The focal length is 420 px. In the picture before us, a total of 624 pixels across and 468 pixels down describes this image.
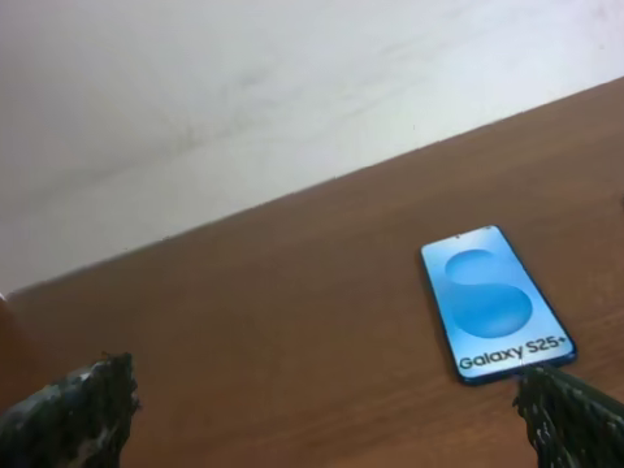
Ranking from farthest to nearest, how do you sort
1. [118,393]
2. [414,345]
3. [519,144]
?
[519,144], [414,345], [118,393]

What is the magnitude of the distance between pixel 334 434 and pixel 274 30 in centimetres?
46.2

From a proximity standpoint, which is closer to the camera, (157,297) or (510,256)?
(510,256)

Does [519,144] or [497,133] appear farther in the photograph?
[497,133]

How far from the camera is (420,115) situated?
0.58m

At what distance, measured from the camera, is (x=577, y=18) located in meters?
0.52

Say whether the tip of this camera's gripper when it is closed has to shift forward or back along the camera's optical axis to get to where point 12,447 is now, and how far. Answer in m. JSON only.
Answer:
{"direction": "back", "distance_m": 0.032}

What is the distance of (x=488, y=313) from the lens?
0.981 feet

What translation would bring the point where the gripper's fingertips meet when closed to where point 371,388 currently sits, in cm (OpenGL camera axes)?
(3.7, -7.5, -19.9)

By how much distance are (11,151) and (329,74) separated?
1.465 ft

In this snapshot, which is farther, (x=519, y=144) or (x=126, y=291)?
(x=126, y=291)

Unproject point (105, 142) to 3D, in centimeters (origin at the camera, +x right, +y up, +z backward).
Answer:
(-28.1, 12.5, -59.2)

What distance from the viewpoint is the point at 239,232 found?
58.3 cm

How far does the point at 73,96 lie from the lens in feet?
1.84

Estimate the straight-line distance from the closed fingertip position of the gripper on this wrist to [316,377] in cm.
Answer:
23.9

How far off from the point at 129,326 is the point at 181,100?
0.29 m

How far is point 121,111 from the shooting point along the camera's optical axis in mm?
571

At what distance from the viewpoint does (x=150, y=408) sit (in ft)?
1.18

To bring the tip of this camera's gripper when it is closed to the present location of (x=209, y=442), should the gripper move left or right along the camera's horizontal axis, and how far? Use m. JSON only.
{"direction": "left", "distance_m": 0.078}

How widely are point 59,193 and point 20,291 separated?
0.641ft

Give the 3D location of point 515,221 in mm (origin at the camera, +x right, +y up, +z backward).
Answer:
(192, 12, -385)

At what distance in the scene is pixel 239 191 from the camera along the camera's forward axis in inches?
24.77

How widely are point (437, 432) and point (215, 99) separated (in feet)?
1.57

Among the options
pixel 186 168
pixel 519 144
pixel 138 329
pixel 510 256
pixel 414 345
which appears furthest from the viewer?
pixel 186 168

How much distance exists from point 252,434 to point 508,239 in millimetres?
267

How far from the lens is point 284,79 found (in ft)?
1.81

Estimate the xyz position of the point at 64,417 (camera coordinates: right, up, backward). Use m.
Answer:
(-0.043, -0.032, -0.075)
